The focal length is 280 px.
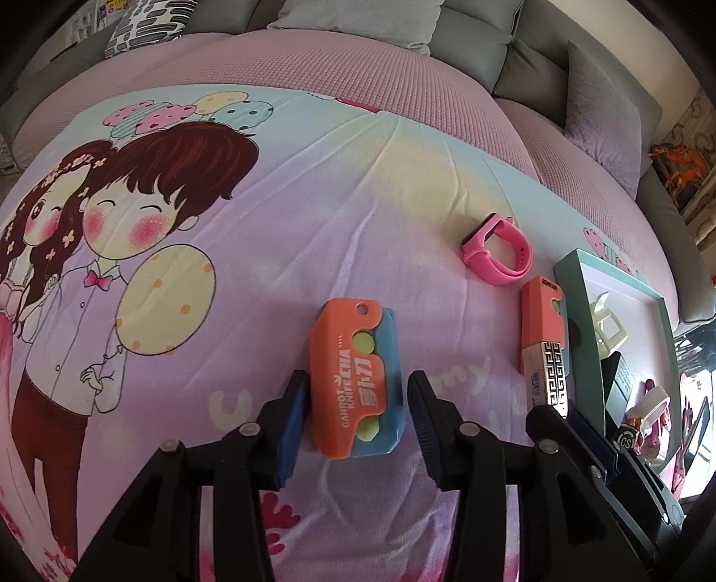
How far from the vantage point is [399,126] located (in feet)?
0.742

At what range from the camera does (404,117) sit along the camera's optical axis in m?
0.247

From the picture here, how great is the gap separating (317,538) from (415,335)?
11.6 centimetres

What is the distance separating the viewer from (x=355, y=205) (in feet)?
0.547

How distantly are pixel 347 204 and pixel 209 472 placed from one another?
6.24 inches

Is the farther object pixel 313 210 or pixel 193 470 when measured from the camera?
pixel 313 210

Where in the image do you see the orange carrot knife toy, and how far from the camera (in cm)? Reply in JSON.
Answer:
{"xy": [355, 381], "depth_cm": 10.7}

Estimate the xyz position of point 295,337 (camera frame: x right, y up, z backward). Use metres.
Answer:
(-0.030, -0.014, -0.130)

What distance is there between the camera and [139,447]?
0.288 ft

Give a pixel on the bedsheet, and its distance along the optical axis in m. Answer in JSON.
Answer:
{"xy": [268, 223], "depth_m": 0.147}

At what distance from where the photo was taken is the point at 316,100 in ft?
0.723

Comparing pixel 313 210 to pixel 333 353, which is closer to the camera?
pixel 333 353

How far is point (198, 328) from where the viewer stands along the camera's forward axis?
120mm

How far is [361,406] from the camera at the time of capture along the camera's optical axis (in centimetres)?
10.4

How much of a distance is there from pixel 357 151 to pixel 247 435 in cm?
20.3

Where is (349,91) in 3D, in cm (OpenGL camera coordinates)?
(-0.9, 26.9, -26.3)

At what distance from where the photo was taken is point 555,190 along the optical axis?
339 mm

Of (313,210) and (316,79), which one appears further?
(316,79)

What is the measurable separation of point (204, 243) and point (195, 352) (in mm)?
61
